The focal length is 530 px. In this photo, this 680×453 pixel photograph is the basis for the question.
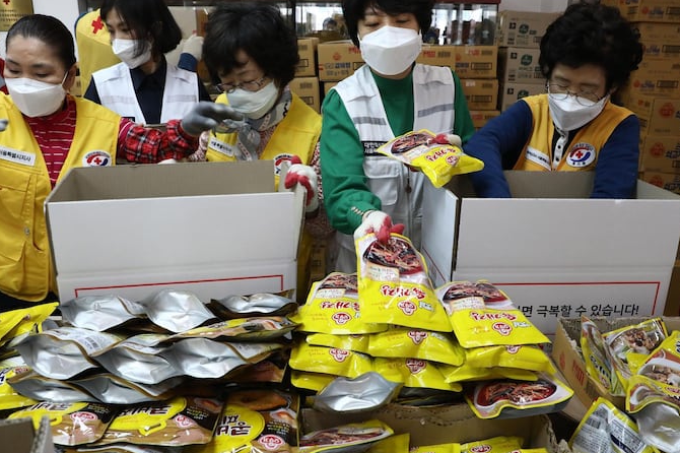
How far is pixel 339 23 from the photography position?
181 inches

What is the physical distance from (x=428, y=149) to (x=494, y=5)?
4253 millimetres

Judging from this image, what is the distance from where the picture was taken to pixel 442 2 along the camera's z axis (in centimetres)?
470

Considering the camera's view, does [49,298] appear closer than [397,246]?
No

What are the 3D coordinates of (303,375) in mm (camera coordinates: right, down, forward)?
(-64, 264, 941)

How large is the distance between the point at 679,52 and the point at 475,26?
165cm

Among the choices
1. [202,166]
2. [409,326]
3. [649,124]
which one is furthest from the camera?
[649,124]

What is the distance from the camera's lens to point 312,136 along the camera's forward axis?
1608 mm

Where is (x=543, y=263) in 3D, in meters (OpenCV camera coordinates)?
(0.43, 0.08, 1.14)

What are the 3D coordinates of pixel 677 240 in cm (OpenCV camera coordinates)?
(70, 3, 113)

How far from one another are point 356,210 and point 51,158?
79 centimetres

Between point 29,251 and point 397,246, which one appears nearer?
point 397,246

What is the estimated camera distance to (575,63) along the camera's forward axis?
1366 millimetres

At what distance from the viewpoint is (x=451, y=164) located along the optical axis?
3.61ft

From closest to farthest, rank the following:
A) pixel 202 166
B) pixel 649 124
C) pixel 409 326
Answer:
pixel 409 326, pixel 202 166, pixel 649 124

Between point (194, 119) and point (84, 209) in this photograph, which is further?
point (194, 119)

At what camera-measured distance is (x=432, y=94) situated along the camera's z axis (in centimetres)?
159

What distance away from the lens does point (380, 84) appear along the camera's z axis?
1570 millimetres

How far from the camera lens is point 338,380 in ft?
2.94

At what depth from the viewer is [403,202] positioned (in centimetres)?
158

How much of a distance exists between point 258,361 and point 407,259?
14.2 inches

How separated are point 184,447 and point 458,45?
448cm

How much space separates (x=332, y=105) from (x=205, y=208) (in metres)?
0.62
